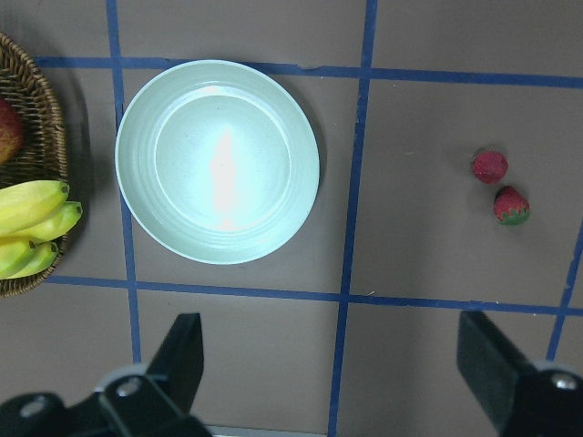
> Could you tell me the width of the red berry at pixel 490,164 (metres)? Leave out the unit.
0.031
> Does a 0.09m opening suffice to grasp the plate across its width? (Y/N)
N
